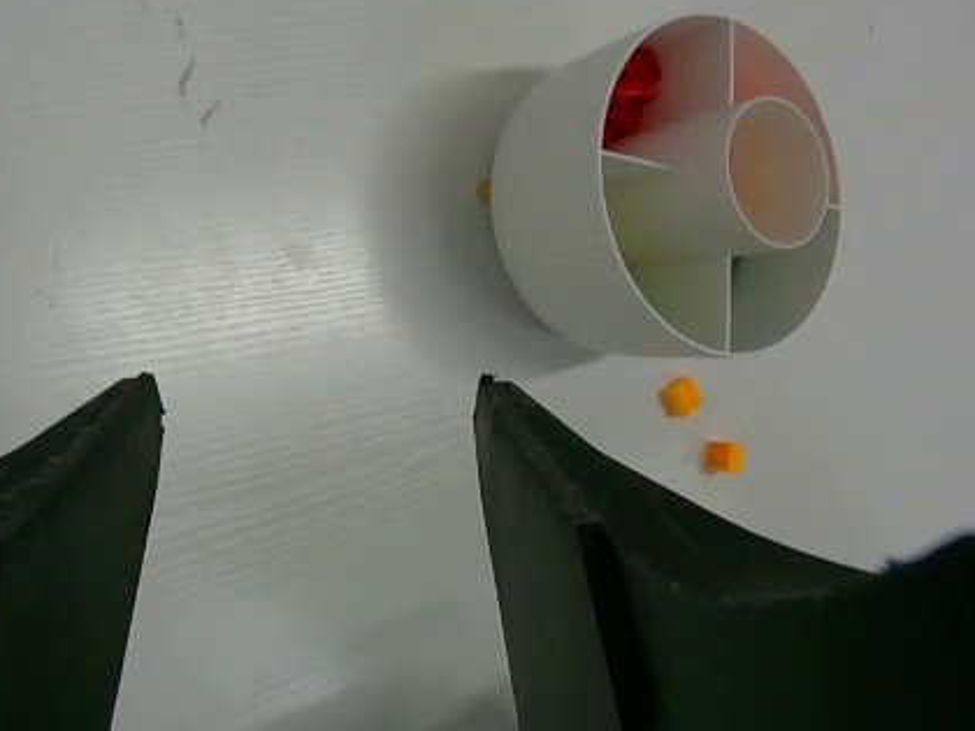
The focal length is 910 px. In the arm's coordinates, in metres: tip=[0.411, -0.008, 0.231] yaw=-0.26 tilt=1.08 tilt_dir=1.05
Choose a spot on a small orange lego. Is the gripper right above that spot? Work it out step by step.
Small orange lego: at (679, 395)
Spot straight below the gripper: (84, 415)
Error right in the picture ≈ 0.306 m
Error up in the picture ≈ 0.009 m
Picture right, in the arm's axes = (cos(yaw), sin(yaw)) = (cos(-0.26), sin(-0.26)) = (0.966, -0.257)
Picture up, in the arm's axes = (-sin(yaw), cos(yaw)) = (0.257, 0.966)
Move = error right * picture right + error up * picture up = 0.306 * (0.966, -0.257) + 0.009 * (0.257, 0.966) = (0.298, -0.070) m
New position = tip + move = (0.411, -0.008) + (0.298, -0.070) = (0.709, -0.078) m
Length of the move = sqrt(0.298^2 + (-0.070)^2) = 0.306 m
Lined up (within 0.02 m)? 0.306 >= 0.02, so no
